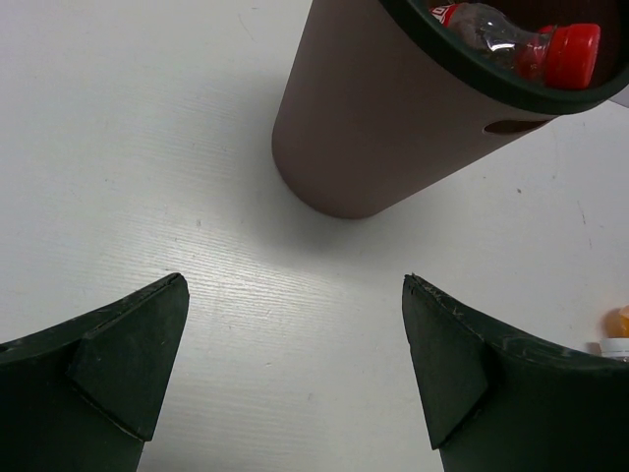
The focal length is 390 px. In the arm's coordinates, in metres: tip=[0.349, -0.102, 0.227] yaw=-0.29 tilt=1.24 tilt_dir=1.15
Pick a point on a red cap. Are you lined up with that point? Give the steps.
Red cap: pixel (572, 56)
Where the gripper would land if it went straight down: (219, 332)
Gap right in the picture ~ 0.127 m
Gap up in the picture ~ 0.111 m
Picture right, in the arm's axes = (cos(yaw), sin(yaw)) = (cos(-0.29), sin(-0.29)) = (0.958, -0.286)
Picture up, in the arm's axes = (-sin(yaw), cos(yaw)) = (0.286, 0.958)
Move = gap right * picture right + gap up * picture up = 0.127 * (0.958, -0.286) + 0.111 * (0.286, 0.958) = (0.153, 0.070) m
Goal = tip + move = (0.349, -0.102) + (0.153, 0.070) = (0.502, -0.032) m
Length of the move = sqrt(0.153**2 + 0.070**2) = 0.168 m
Lined up (within 0.02 m)? 0.168 >= 0.02, so no
